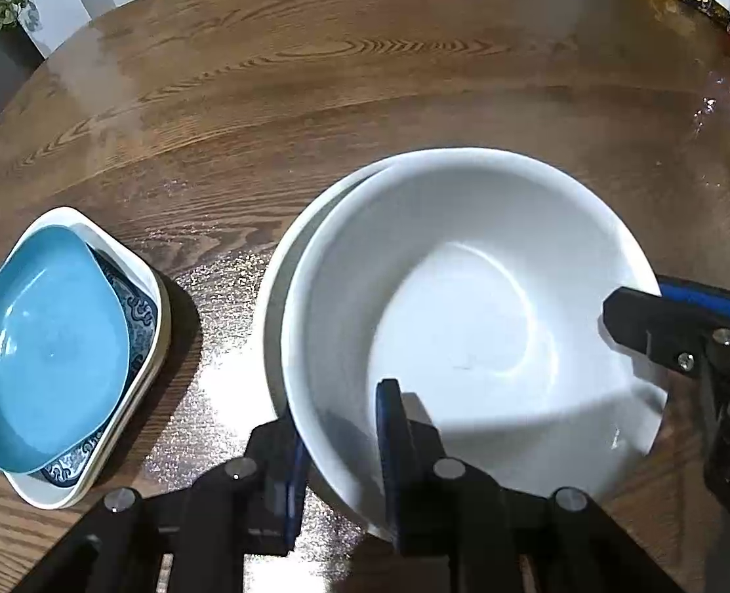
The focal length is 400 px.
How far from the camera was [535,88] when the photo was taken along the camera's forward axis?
0.230 meters

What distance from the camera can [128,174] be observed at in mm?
223

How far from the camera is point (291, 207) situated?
20.4cm

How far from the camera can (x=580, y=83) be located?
23.3cm

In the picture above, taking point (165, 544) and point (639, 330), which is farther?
point (639, 330)

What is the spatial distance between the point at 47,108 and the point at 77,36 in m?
0.160

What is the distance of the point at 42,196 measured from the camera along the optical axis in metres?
0.226

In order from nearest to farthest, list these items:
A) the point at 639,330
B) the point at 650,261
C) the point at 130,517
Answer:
the point at 130,517 → the point at 639,330 → the point at 650,261

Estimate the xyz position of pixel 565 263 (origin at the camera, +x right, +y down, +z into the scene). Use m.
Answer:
(0.070, -0.011, 0.128)

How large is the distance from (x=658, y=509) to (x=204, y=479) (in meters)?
0.202

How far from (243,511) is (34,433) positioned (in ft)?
0.569

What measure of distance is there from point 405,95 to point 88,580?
0.268 m

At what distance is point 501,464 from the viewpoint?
12.3 centimetres

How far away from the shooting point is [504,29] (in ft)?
0.843

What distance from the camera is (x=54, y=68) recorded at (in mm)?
302

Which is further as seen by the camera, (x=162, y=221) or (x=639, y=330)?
(x=162, y=221)

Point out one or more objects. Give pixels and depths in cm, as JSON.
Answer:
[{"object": "white square plate", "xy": [150, 289], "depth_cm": 16.5}, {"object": "round wooden table", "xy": [381, 58], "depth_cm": 24.5}, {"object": "large white bowl", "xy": [466, 321], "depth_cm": 14.1}, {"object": "blue dish", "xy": [45, 347], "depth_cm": 16.8}]

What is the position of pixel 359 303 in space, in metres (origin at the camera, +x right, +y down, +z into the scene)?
(-0.002, 0.002, 0.130)
